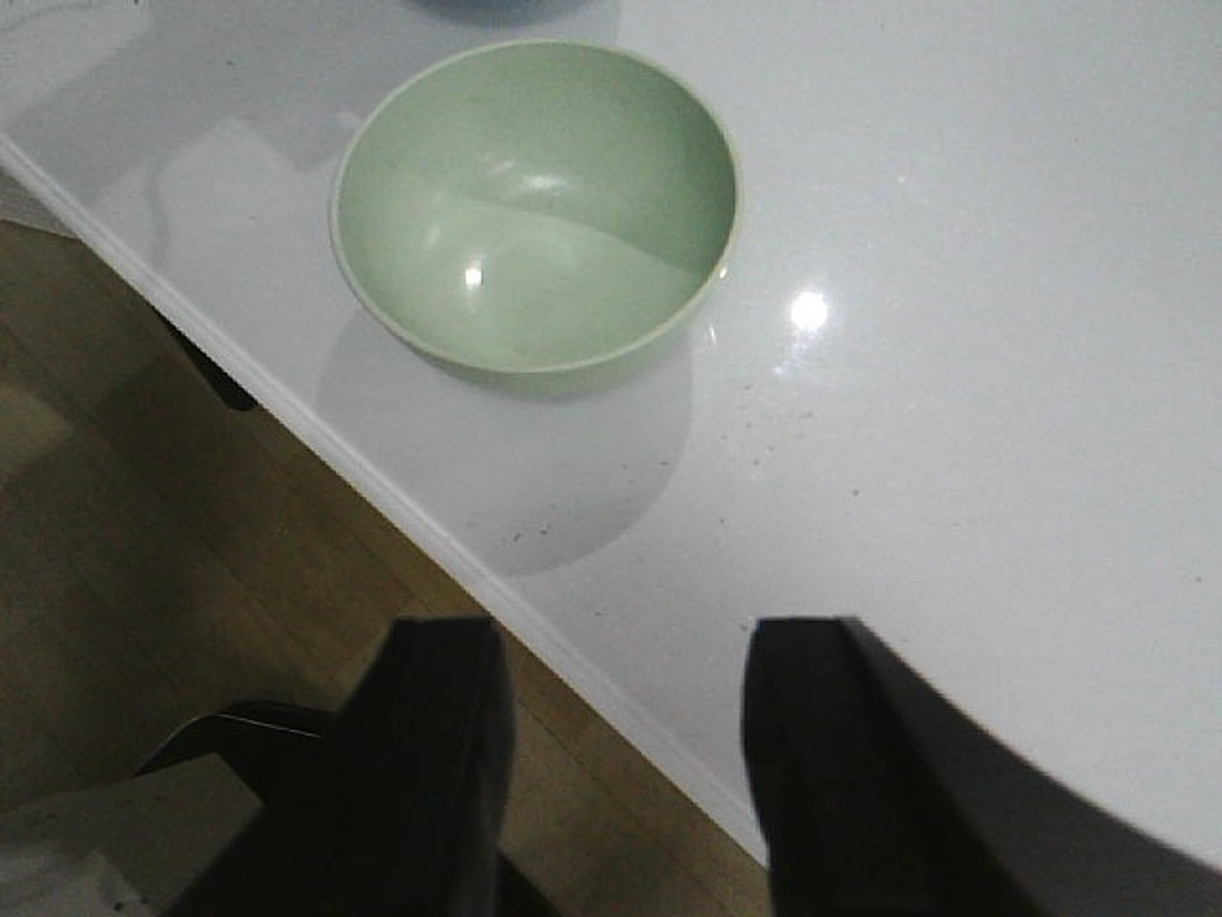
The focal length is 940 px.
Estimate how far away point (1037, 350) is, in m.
0.345
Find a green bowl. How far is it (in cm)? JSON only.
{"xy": [537, 199], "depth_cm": 35.5}
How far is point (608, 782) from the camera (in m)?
1.035
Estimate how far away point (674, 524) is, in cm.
32.0
